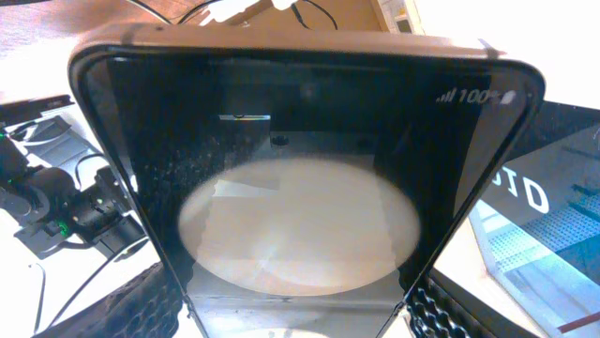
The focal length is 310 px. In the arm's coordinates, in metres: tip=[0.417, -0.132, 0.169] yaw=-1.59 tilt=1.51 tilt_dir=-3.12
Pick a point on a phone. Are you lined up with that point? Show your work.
Phone: at (347, 188)
Spot straight below the gripper: (297, 277)
Error right in the image ≈ 0.028 m
Error up in the image ≈ 0.013 m
Image right, in the arm's axes = (cos(yaw), sin(yaw)) = (cos(-1.59), sin(-1.59)) = (-0.019, -1.000)
Image up, in the arm's axes = (-sin(yaw), cos(yaw)) = (1.000, -0.019)
Move = error right × image right + error up × image up = 0.028 × (-0.019, -1.000) + 0.013 × (1.000, -0.019) = (0.012, -0.028) m
Goal = tip + move = (0.417, -0.132) + (0.012, -0.028) = (0.429, -0.160) m
Length of the move = √(0.012² + (-0.028)²) = 0.030 m
Lined up (within 0.02 m)? 0.030 ≥ 0.02, so no
